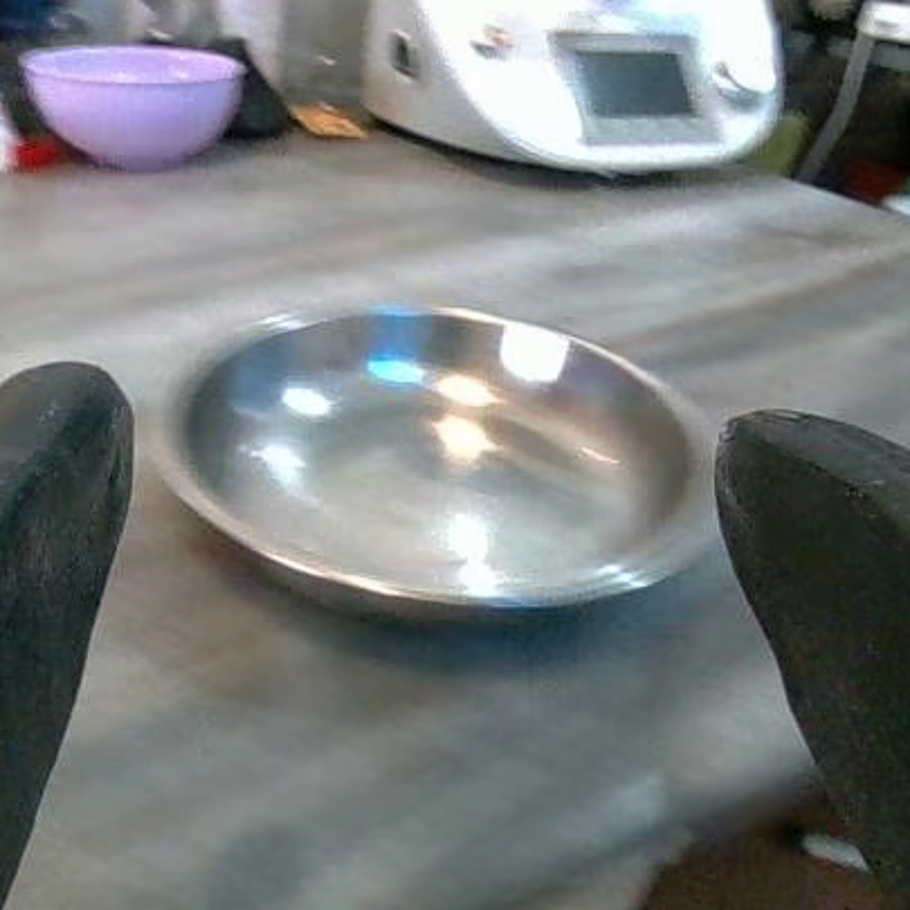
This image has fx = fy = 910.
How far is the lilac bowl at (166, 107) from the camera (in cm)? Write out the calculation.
True size: about 13.0 cm
Edge pixels: (37, 107), (237, 107)
Size in pixels = 237 - 37 = 200 px
Distance from the camera = focal length * true size / size in pixels = 910 * 13.0 / 200 = 59.1 cm
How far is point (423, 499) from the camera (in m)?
0.28
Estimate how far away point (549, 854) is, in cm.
18.5
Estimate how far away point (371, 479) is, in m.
0.29
